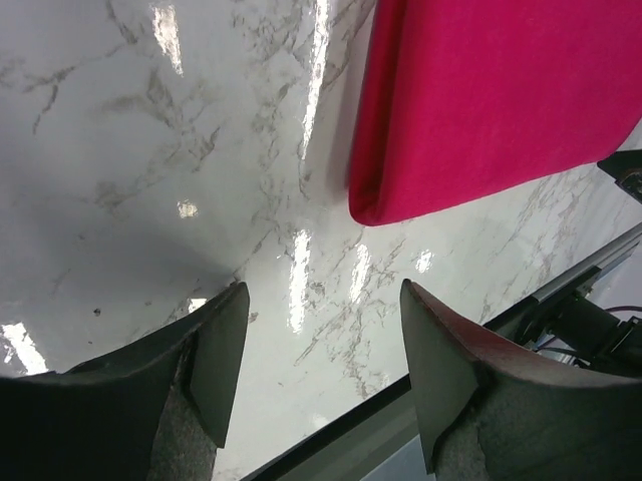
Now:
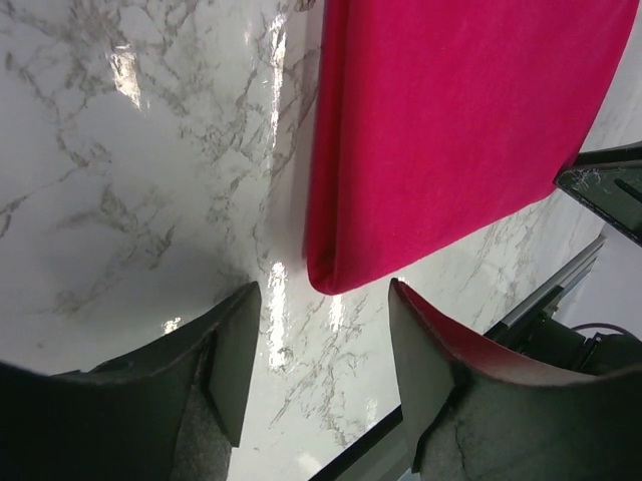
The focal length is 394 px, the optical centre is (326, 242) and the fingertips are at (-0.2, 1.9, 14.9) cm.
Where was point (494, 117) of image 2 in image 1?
[560, 55]
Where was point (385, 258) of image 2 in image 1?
[431, 194]
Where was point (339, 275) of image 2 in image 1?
[382, 206]
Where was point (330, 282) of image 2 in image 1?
[372, 213]
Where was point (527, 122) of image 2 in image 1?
[594, 68]
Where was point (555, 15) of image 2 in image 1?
out of view
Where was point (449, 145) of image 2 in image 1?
[510, 79]
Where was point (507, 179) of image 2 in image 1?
[563, 131]
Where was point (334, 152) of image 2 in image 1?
[389, 67]
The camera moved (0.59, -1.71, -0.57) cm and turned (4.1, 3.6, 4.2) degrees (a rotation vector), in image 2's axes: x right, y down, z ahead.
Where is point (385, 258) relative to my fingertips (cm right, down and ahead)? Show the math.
In image 1: (431, 194)
Lens distortion: small
Without the rotation = (431, 194) rotated by (-4.1, -3.6, -4.2) degrees = (402, 216)
Shift in y = 216 - 258 = -42 px
Pixels from centre = 216 - 242 = -26 px
Depth = (focal length * move down - pixels from centre * move ahead) / shift = (394 * (-1.71) - (-26) * (-0.57)) / (-42) = (-673.74 - 14.82) / (-42) = -688.56 / (-42) = 16.4 cm
Right of the camera = (x - centre x) * depth / focal length = (385 - 326) * 16.4 / 394 = 2.5 cm
Down from the camera = (y - centre y) * depth / focal length = (258 - 242) * 16.4 / 394 = 0.7 cm
Offset = (right, down, depth) - fingertips = (2.5, 0.7, 16.4) - (-0.2, 1.9, 14.9) = (2.7, -1.2, 1.5) cm
Would the fingertips close on that exact spot? no
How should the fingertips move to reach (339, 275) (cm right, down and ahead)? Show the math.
In image 1: (382, 206)
Lens distortion: small
Without the rotation = (382, 206) rotated by (-4.1, -3.6, -4.2) degrees = (355, 231)
Shift in y = 231 - 275 = -44 px
Pixels from centre = 231 - 242 = -11 px
Depth = (focal length * move down - pixels from centre * move ahead) / shift = (394 * (-1.71) - (-11) * (-0.57)) / (-44) = (-673.74 - 6.27) / (-44) = -680.01 / (-44) = 15.5 cm
Right of the camera = (x - centre x) * depth / focal length = (339 - 326) * 15.5 / 394 = 0.5 cm
Down from the camera = (y - centre y) * depth / focal length = (275 - 242) * 15.5 / 394 = 1.3 cm
Offset = (right, down, depth) - fingertips = (0.5, 1.3, 15.5) - (-0.2, 1.9, 14.9) = (0.7, -0.6, 0.6) cm
Would the fingertips close on that exact spot? maybe
